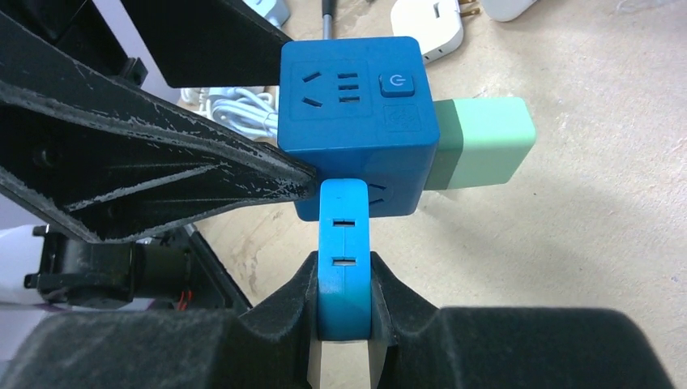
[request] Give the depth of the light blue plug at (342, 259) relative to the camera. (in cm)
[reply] Approximately 11 centimetres
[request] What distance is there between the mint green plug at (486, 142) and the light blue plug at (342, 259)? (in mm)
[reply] Approximately 76 millimetres
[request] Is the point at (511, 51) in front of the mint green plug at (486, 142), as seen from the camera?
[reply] No
